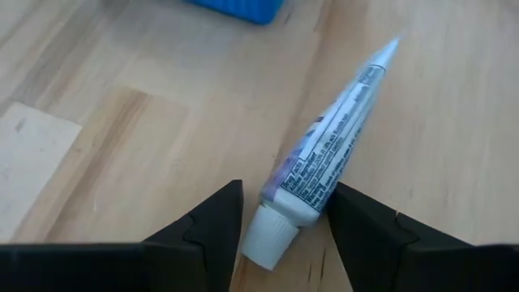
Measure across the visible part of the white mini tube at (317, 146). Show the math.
True span ≈ 1.8 cm
Endpoints: (302, 138), (346, 162)
Span in pixels = sqrt((346 - 302)^2 + (162 - 138)^2) = 50 px
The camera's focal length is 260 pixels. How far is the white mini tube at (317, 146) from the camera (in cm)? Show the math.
Depth = focal length * true span / span in pixels = 260 * 1.8 / 50 = 9.4 cm
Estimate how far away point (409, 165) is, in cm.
11.3
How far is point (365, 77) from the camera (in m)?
0.102
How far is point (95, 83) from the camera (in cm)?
13.2
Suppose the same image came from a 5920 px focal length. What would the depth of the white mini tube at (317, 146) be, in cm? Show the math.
Depth = focal length * true span / span in pixels = 5920 * 1.8 / 50 = 213.1 cm
